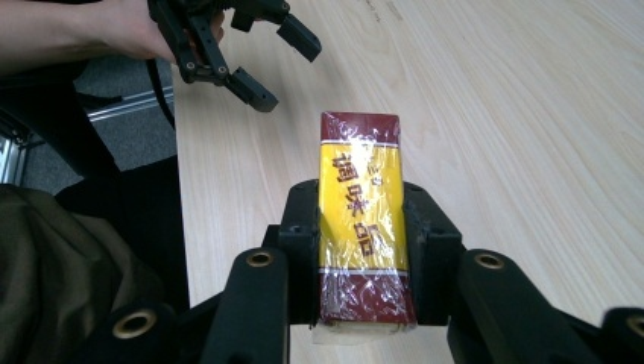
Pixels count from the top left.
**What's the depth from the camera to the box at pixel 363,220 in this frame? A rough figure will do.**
Maybe 0.09 meters.

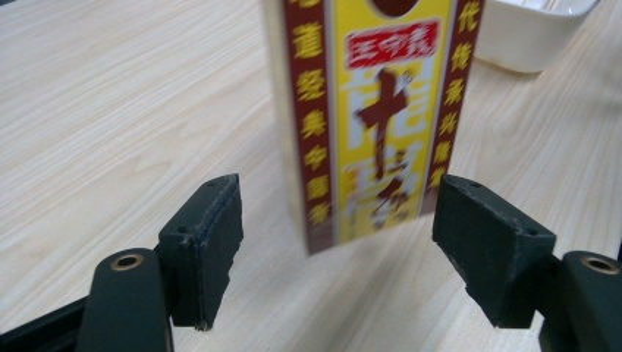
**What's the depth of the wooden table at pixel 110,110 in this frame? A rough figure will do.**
Maybe 0.24 meters.

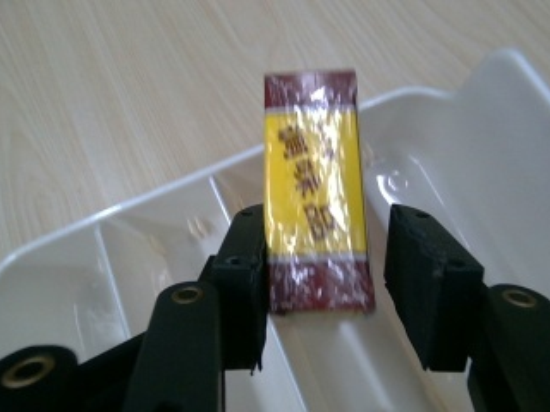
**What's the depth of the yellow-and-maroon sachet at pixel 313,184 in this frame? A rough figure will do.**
Maybe 0.11 meters.

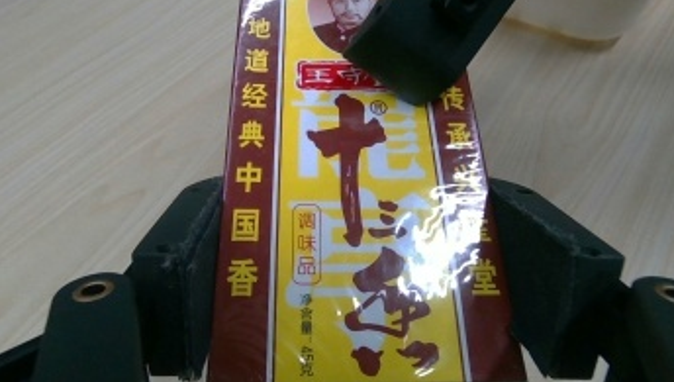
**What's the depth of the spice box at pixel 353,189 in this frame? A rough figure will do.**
Maybe 0.08 meters.

